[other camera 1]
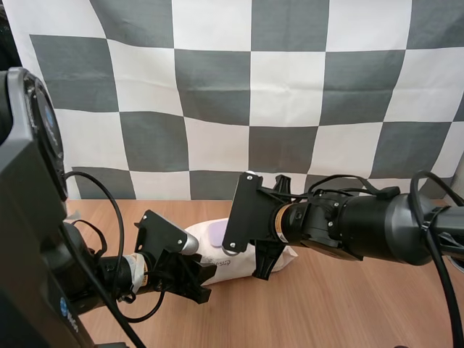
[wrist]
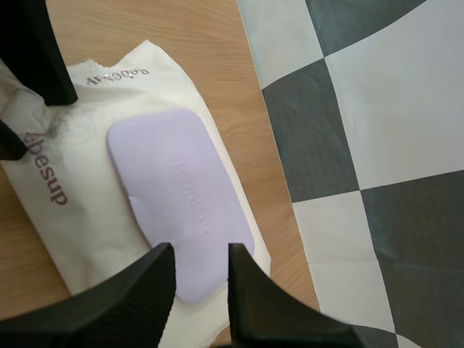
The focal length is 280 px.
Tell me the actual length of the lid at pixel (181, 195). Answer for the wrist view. 111 millimetres
